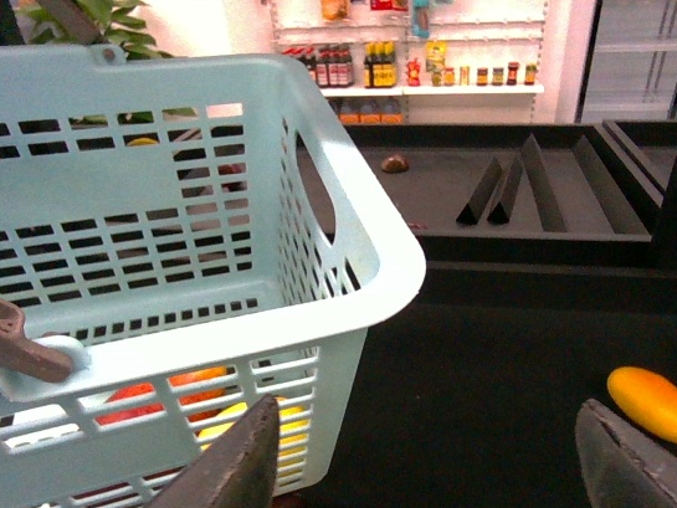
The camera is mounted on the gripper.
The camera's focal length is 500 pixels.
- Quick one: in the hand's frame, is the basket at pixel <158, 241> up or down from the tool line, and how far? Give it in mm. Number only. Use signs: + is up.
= -87
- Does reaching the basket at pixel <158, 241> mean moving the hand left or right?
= left
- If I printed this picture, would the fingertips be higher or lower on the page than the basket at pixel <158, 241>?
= lower
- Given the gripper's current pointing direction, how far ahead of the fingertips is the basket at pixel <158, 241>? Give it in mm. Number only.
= 297
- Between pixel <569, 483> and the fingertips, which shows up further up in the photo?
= the fingertips
